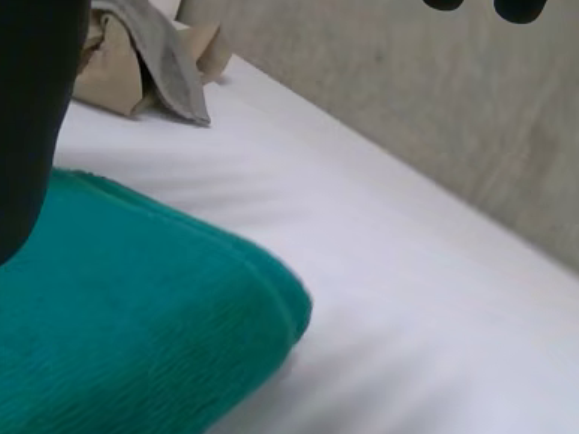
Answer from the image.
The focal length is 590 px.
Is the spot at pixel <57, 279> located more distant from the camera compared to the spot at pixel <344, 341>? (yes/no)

No.

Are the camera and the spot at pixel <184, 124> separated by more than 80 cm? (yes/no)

No.

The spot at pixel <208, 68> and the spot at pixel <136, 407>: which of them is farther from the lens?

spot at pixel <208, 68>

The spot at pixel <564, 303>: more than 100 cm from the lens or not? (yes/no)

No.

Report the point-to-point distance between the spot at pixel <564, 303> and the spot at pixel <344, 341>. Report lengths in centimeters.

31.1

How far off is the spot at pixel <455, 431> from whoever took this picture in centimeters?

30.1

